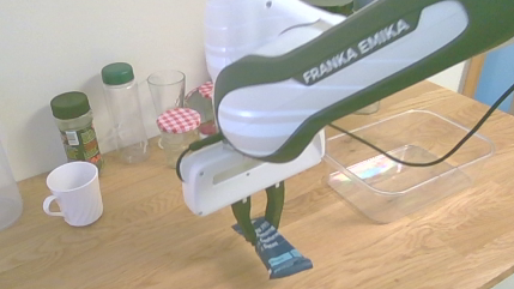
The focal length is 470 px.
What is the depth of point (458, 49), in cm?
29.9
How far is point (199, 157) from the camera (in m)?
0.559
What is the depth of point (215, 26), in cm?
48.0
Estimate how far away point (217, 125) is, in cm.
55.8
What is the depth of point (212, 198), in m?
0.580
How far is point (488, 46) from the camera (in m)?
0.295
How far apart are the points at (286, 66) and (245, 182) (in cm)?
24.4
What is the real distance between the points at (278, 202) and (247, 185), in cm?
7.5
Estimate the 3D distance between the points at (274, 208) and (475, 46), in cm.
38.5
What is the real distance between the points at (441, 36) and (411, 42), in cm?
1.8
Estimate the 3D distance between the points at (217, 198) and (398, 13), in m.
0.326
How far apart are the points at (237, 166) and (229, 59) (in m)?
0.138
